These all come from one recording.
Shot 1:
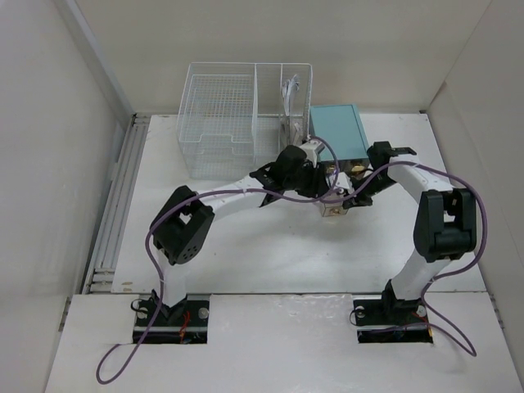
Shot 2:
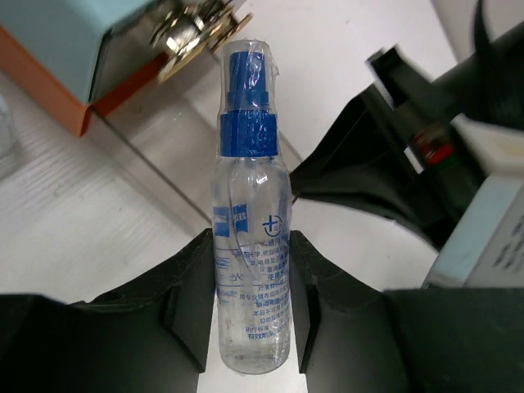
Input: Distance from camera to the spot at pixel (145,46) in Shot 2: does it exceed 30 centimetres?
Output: no
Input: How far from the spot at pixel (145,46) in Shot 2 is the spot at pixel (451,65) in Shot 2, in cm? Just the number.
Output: 47.9
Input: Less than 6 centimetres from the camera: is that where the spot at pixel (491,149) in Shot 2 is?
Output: no
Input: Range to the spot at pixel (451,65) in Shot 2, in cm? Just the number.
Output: 46.3
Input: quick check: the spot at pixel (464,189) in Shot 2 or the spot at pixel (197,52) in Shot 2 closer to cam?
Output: spot at pixel (464,189) in Shot 2
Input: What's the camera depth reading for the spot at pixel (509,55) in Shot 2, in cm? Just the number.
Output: 12.3
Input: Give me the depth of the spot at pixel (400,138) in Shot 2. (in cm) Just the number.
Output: 13.4
